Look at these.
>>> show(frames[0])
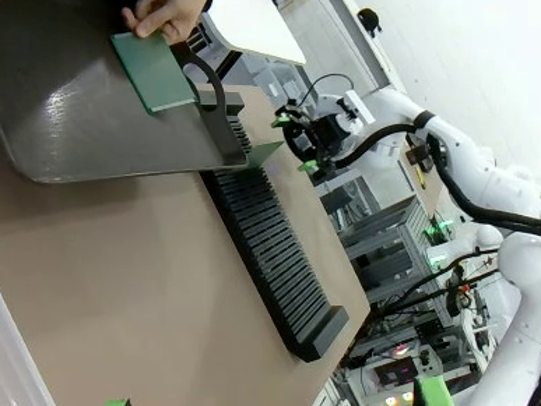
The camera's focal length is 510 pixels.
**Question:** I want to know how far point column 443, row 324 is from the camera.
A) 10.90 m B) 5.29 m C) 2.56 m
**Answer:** C

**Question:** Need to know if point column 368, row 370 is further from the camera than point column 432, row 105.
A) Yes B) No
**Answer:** B

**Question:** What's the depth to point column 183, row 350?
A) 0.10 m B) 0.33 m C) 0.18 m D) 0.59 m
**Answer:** D

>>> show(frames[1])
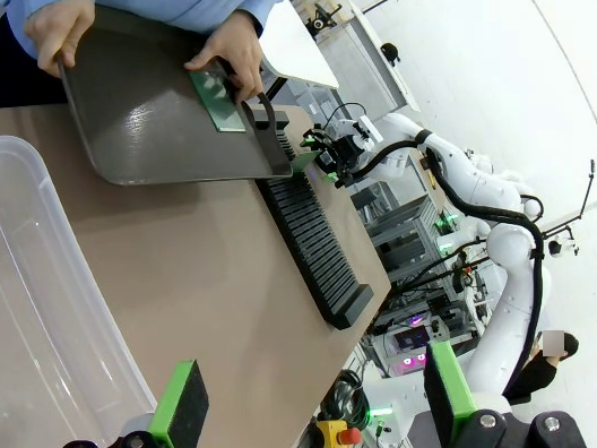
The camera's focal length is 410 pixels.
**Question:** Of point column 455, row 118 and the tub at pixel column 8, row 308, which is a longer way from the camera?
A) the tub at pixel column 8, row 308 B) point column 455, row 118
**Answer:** B

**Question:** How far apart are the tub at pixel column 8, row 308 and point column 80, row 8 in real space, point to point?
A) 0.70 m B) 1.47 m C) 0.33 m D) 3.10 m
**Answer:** C

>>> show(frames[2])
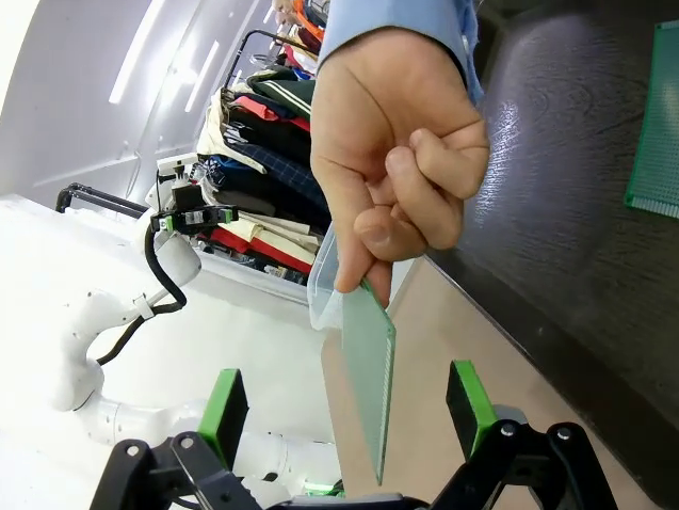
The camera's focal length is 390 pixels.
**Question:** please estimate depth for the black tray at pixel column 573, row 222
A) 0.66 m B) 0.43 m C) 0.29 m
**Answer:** C

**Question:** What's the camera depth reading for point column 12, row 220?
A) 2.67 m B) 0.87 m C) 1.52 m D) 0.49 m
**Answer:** C

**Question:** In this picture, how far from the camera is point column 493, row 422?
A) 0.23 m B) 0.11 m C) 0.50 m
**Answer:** B

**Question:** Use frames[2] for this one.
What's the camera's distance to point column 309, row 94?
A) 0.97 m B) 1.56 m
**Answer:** B

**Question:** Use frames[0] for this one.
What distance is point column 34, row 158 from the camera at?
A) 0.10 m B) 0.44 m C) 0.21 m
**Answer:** B

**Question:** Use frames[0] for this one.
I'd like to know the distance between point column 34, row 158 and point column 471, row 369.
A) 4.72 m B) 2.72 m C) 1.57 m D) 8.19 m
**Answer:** B

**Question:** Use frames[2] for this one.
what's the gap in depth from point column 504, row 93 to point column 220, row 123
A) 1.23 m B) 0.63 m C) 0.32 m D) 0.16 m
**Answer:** A

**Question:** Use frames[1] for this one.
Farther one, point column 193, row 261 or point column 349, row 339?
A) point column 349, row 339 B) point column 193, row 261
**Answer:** A

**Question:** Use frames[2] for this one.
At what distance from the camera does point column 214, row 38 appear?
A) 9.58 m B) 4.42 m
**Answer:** B

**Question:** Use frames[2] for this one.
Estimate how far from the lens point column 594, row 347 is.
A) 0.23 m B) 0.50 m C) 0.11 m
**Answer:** A

